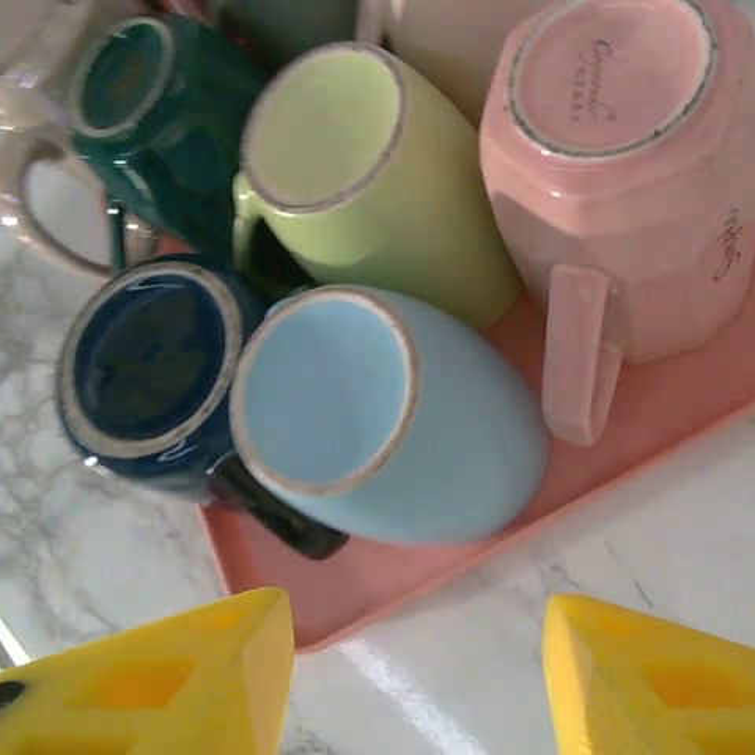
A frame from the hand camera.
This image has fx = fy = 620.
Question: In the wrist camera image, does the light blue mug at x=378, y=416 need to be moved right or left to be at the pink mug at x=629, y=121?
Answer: right

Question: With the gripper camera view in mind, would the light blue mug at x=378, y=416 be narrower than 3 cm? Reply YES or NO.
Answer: NO

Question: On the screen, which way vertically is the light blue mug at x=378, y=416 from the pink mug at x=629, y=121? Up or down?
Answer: down

